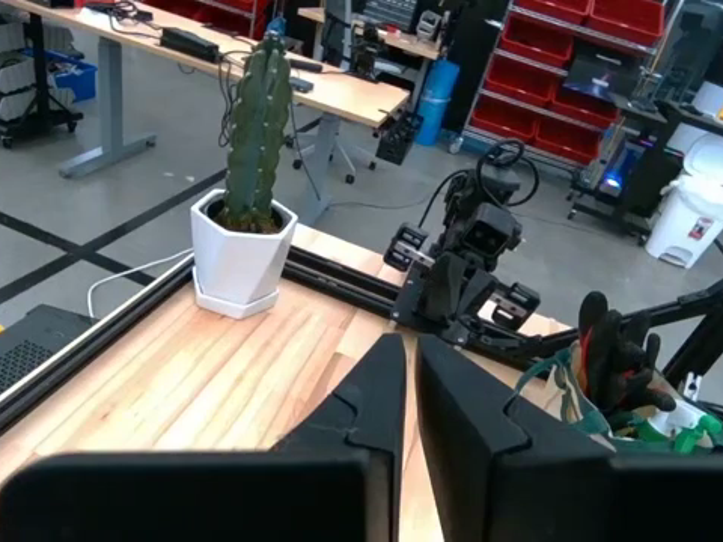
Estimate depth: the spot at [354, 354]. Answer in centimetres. 70.0
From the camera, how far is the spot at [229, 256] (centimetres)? 64.2
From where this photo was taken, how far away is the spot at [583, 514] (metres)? 0.039
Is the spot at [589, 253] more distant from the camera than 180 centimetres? Yes.
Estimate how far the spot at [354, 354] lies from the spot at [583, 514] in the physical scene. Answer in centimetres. 66.9
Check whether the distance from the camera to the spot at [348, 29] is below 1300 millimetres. No.
